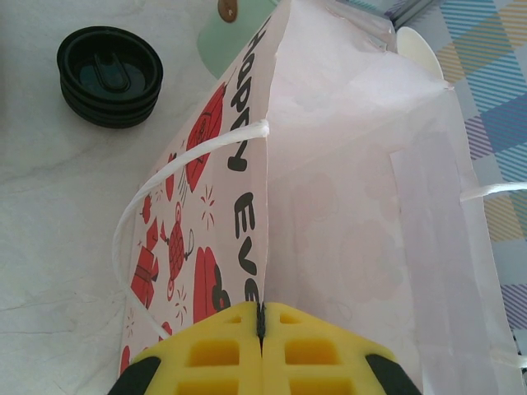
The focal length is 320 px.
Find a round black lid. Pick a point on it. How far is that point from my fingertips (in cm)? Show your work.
Where the fingertips would meet: at (261, 320), depth ~ 9.3 cm
Round black lid: at (110, 69), depth ~ 31.4 cm
Ahead = object depth - fingertip depth = 31.4 - 9.3 = 22.1 cm
Right of the fingertips ~ -14.6 cm
Down from the fingertips ~ -16.2 cm
Straight-line distance = sqrt(ahead**2 + right**2 + down**2) = sqrt(22.1**2 + (-14.6)**2 + (-16.2)**2) = 31.0 cm
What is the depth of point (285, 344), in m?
0.068
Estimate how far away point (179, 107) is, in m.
0.389
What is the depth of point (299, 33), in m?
0.133
